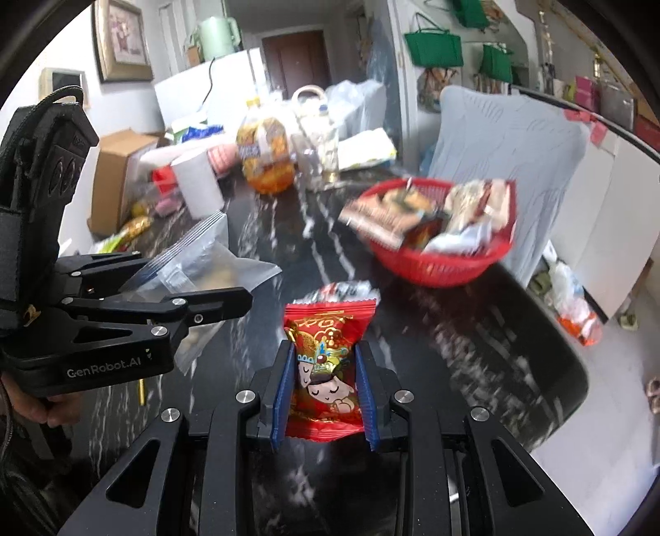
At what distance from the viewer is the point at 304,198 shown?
0.438 metres

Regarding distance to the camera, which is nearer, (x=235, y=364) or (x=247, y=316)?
(x=235, y=364)

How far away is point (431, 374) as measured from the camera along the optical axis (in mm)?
182

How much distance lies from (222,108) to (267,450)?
92.2cm

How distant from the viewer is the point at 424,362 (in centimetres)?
19.1

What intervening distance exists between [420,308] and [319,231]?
0.181 metres

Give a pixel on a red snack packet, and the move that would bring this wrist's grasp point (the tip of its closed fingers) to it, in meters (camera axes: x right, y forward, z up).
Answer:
[325,371], offset (-0.001, -0.031, 0.000)

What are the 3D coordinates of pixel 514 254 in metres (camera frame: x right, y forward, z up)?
(0.399, 0.424, 0.058)

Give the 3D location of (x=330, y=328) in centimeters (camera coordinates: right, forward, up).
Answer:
(0.2, 10.8, -2.0)

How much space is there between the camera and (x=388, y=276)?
0.269m

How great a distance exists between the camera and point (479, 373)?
0.172m

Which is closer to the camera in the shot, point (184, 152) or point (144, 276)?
point (144, 276)

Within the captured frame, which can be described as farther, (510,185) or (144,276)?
(510,185)

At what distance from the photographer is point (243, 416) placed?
2.71 inches

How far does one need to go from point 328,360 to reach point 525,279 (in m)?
0.541

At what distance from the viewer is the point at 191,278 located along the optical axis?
14.3 cm

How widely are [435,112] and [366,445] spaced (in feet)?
7.271

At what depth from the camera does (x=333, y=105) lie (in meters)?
0.644
